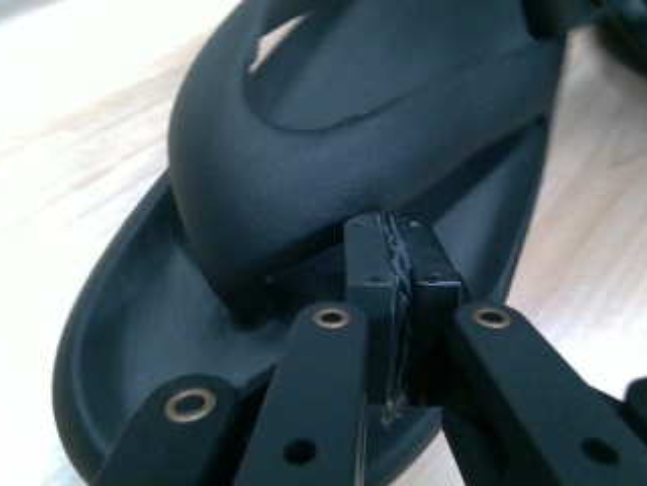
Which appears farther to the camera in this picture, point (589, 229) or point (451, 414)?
point (589, 229)

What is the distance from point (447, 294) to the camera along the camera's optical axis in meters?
0.08

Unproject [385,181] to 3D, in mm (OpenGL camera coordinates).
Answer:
(14, 14, -99)

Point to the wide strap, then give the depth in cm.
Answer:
(314, 150), 9.4 cm

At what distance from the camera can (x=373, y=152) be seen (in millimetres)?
98

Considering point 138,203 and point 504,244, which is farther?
point 504,244

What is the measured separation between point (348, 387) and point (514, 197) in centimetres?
13.4

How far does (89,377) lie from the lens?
0.10 m

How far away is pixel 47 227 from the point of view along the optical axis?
5.42 inches

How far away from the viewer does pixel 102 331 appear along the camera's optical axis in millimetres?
110

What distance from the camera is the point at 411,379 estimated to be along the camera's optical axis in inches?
3.23

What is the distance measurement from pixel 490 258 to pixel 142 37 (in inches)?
6.07

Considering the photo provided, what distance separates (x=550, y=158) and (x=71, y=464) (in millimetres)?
202

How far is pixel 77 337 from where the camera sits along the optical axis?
0.11 meters

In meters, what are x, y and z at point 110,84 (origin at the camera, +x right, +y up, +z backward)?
(-0.076, 0.057, -0.159)

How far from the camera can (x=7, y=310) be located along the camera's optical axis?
0.13 meters

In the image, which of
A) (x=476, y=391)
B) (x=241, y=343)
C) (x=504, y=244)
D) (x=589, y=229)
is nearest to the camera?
(x=476, y=391)

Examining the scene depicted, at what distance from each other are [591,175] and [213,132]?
0.575ft
